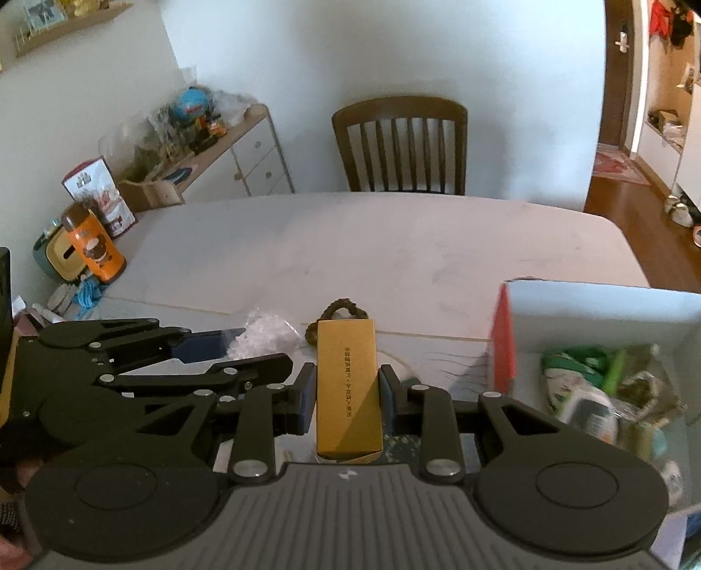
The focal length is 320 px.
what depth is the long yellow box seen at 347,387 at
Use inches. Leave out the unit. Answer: 4.6
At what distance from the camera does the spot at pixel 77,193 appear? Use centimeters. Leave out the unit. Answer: 58.3
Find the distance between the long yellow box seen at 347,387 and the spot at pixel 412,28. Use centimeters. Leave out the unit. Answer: 108.3
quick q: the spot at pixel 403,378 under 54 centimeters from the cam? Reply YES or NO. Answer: YES
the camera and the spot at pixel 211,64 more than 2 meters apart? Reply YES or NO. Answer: NO
